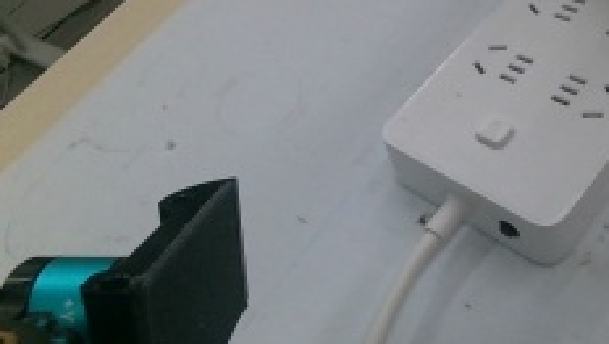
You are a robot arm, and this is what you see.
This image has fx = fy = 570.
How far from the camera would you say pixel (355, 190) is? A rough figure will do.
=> 10 inches
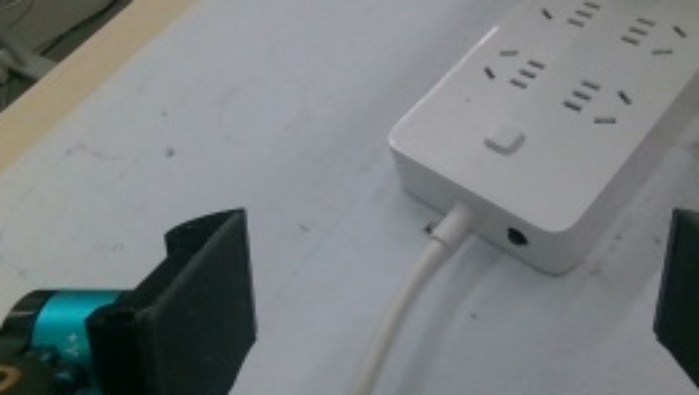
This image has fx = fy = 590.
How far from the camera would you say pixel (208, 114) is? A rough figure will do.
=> 13 inches
